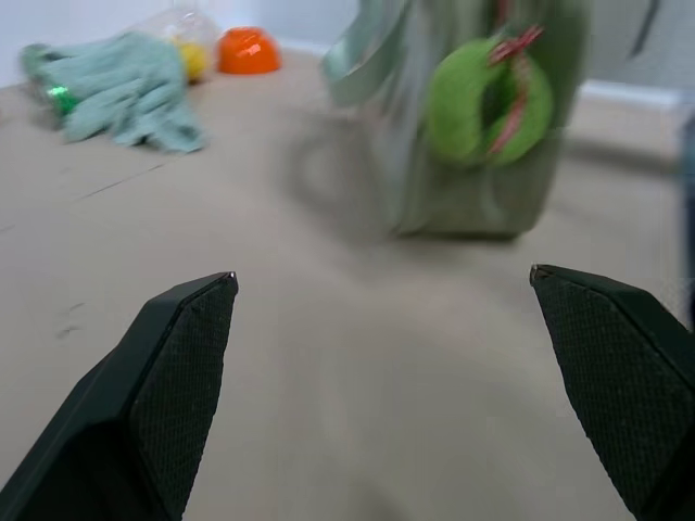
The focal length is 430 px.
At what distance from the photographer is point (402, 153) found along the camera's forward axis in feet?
0.784

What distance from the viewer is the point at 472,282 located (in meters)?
0.241

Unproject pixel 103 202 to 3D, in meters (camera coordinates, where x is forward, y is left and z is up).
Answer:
(0.306, 0.175, 0.042)

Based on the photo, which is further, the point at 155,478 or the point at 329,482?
the point at 329,482

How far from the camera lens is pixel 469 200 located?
9.52 inches

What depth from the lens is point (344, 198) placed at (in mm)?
317

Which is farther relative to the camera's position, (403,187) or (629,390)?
(403,187)

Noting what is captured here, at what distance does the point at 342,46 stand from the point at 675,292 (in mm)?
266

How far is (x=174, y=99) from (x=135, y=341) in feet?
1.432

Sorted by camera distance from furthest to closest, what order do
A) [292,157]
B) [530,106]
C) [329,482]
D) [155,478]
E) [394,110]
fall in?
[292,157] → [394,110] → [530,106] → [329,482] → [155,478]

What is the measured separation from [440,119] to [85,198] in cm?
26.2

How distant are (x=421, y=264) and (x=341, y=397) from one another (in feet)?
0.351

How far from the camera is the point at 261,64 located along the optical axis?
2.083 feet

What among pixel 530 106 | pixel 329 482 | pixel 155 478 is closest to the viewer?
pixel 155 478

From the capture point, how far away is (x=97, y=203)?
0.304 metres

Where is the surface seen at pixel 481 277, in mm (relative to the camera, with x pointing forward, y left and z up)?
(245, -76, -9)

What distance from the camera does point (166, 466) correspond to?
0.209ft

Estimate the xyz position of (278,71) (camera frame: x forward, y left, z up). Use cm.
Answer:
(66.2, 10.7, 29.4)

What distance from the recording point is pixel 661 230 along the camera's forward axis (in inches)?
11.67

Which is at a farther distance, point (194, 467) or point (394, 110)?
point (394, 110)

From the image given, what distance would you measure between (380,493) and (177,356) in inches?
4.03

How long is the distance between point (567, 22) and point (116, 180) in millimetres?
319

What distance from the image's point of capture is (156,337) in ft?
0.221
